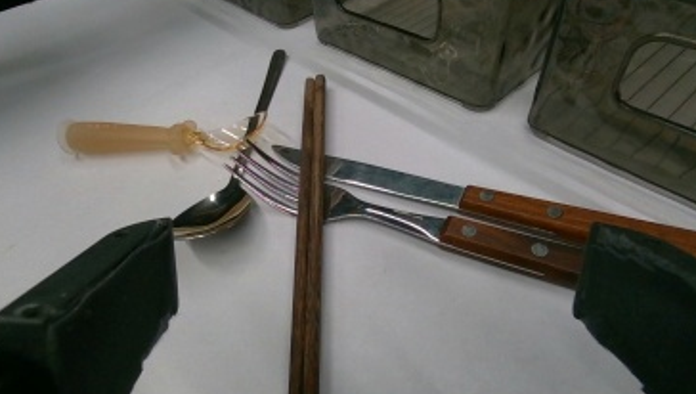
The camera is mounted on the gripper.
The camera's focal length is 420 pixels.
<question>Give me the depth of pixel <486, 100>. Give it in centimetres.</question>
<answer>Estimated at 22.7 cm.</answer>
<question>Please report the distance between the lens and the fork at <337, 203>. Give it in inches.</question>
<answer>7.6 in.</answer>
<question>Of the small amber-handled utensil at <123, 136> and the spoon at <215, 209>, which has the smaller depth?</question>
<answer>The spoon is in front.</answer>
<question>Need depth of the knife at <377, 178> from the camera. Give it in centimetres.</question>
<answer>Depth: 20.1 cm.</answer>
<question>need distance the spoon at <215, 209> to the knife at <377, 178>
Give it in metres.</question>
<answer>Roughly 0.077 m.</answer>
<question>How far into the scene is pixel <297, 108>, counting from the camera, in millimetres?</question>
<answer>Close to 255 mm.</answer>
